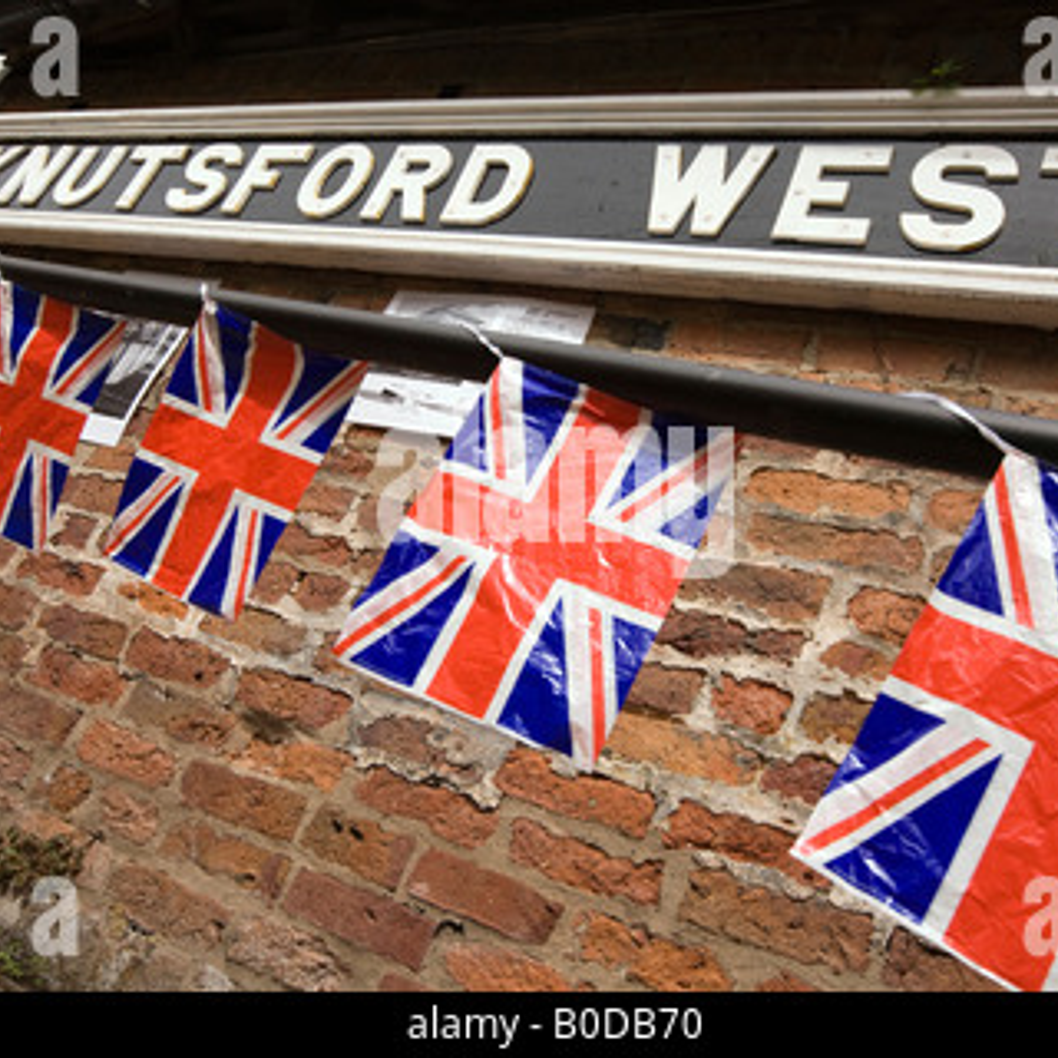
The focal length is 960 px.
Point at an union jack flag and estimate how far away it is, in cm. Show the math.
Location: (540, 560)
Edge pixels: (434, 702), (649, 411)
Size in pixels = sqrt((649 - 434)^2 + (702 - 411)^2) = 362 px
True size: about 39.5 cm
Distance = focal length * true size / size in pixels = 960 * 39.5 / 362 = 104.8 cm
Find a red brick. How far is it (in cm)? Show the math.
Location: (778, 920)
Edge pixels: (686, 894), (867, 950)
Size in pixels = sqrt((867 - 686)^2 + (950 - 894)^2) = 189 px
True size: about 21.1 cm
Distance = focal length * true size / size in pixels = 960 * 21.1 / 189 = 107.2 cm
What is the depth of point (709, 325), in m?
1.448
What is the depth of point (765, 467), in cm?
130.6
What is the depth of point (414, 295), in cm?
169.1
